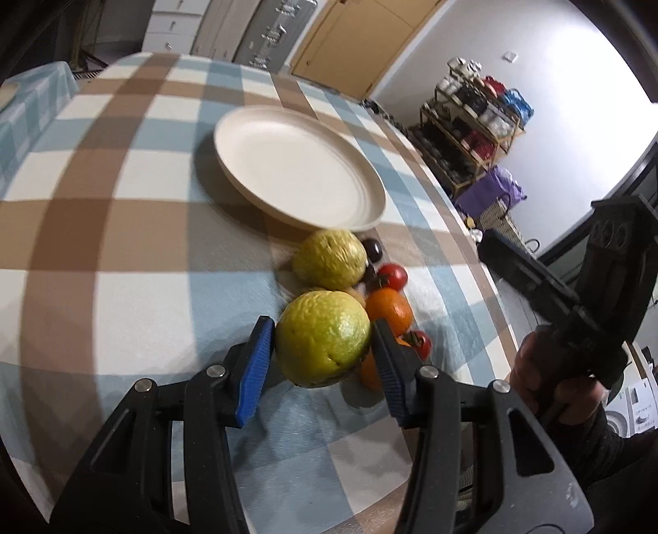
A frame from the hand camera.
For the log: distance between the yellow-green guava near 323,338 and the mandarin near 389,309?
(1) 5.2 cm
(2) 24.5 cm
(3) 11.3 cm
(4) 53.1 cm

(3) 11.3 cm

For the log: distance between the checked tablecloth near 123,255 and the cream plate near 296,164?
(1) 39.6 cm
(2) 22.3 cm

(2) 22.3 cm

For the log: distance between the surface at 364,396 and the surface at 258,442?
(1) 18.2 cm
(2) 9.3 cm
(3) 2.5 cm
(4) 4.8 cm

(2) 9.3 cm

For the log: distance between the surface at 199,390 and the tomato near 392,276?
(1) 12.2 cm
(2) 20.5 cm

(2) 20.5 cm

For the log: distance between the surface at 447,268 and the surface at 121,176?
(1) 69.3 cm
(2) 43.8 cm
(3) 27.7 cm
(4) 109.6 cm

(2) 43.8 cm

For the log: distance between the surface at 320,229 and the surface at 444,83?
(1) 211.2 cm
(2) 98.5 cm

(1) 211.2 cm

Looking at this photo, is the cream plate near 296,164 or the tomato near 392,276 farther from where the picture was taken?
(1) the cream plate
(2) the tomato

(1) the cream plate

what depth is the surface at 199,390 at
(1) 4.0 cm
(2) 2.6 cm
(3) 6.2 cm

(3) 6.2 cm

